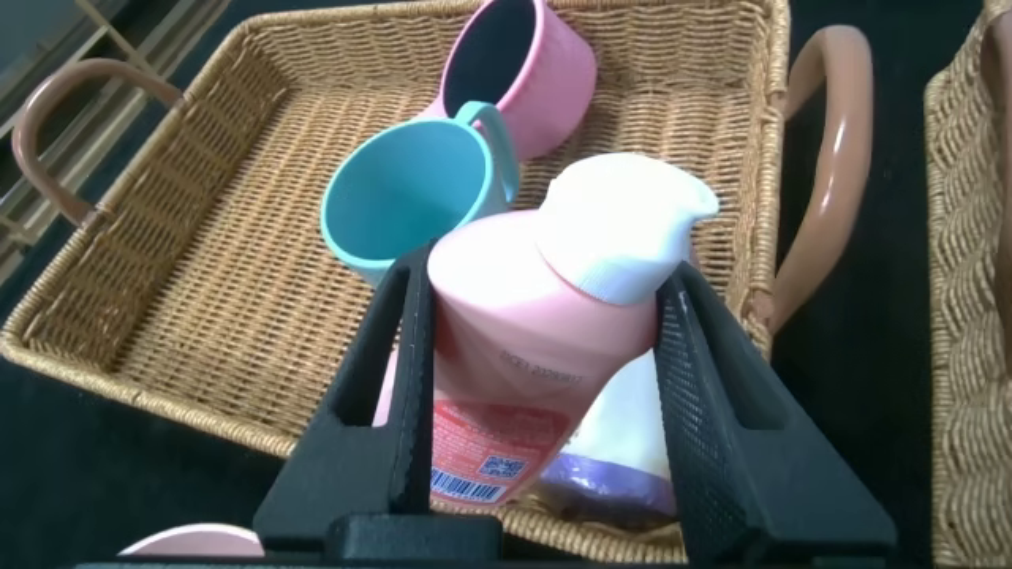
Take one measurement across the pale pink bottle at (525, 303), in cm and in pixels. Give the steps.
Real span ≈ 4.3 cm
Opposite edges: (447, 235), (609, 377)
Apparent span = √((609 − 447)² + (377 − 235)²) = 215 px
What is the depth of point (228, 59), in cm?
38.9
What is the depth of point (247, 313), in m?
0.337
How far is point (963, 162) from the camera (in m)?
0.240
